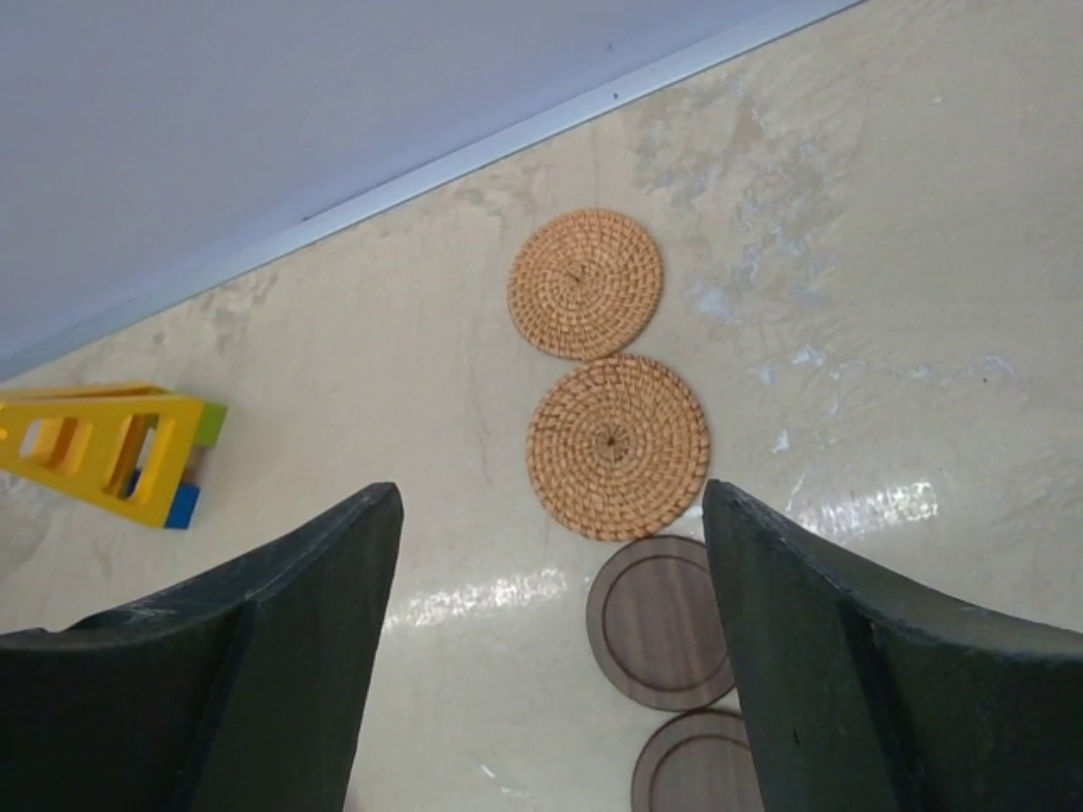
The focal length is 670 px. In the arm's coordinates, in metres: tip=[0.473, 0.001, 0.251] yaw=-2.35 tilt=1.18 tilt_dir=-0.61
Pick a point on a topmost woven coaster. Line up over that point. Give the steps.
Topmost woven coaster: pixel (584, 288)
Going straight down, the gripper lands at: (710, 559)
Gap right in the picture ≈ -0.065 m
Gap up in the picture ≈ 0.164 m
Picture right, in the arm's axes = (cos(yaw), sin(yaw)) = (cos(-2.35), sin(-2.35)) = (-0.703, -0.711)
Picture up, in the arm's axes = (-sin(yaw), cos(yaw)) = (0.711, -0.703)
Move = gap right × picture right + gap up × picture up = -0.065 × (-0.703, -0.711) + 0.164 × (0.711, -0.703) = (0.162, -0.069) m
New position = tip + move = (0.473, 0.001) + (0.162, -0.069) = (0.635, -0.068) m
Distance to move = √(0.162² + (-0.069)²) = 0.176 m
Lined up already (within 0.02 m)? 0.176 ≥ 0.02, so no
